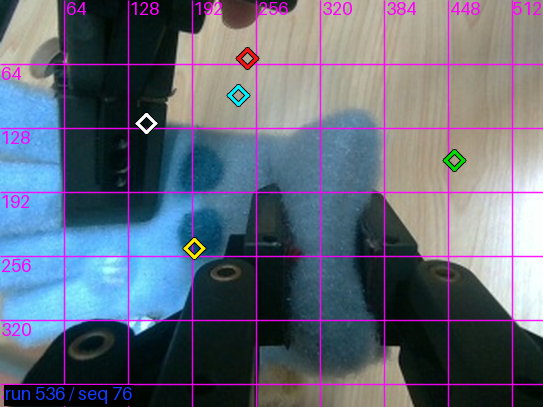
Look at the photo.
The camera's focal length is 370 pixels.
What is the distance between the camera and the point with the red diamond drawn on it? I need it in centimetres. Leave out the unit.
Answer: 29.3
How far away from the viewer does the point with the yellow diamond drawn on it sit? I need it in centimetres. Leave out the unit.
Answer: 10.5
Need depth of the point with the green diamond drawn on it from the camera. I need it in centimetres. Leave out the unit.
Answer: 21.8
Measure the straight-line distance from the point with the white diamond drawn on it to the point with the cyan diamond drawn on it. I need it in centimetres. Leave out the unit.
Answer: 20.3
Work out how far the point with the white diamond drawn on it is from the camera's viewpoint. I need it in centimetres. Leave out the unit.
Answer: 9.3
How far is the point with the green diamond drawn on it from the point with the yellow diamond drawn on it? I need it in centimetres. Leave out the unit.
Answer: 17.7
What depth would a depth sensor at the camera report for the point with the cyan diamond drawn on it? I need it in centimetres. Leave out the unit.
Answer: 28.5
